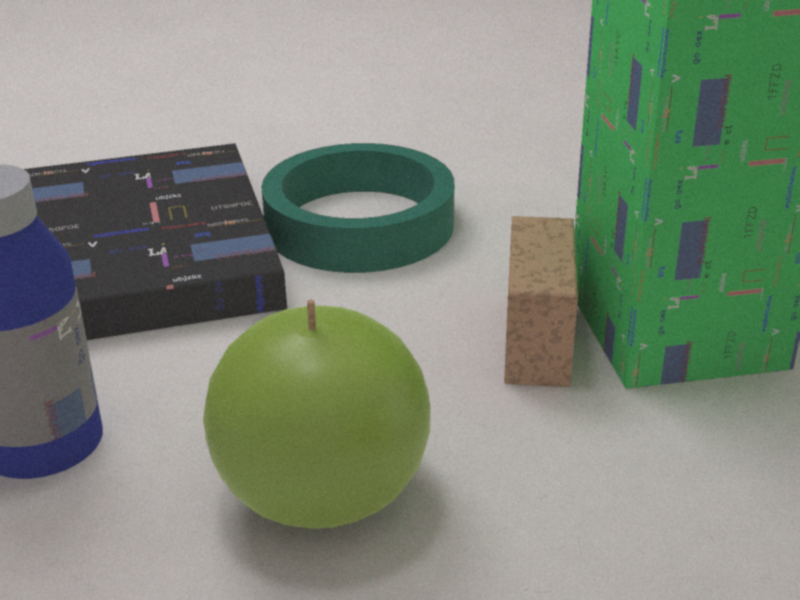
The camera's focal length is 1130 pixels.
the spot at (344, 109) camera distance: 70 centimetres.
the spot at (261, 363) range from camera: 36 centimetres.
the spot at (788, 382) to the box at pixel (541, 302) dist: 11 centimetres.
spatial distance the spot at (105, 190) to the spot at (582, 246): 24 centimetres.
the spot at (19, 256) depth value: 37 centimetres.
the box at pixel (541, 302) range from camera: 43 centimetres.
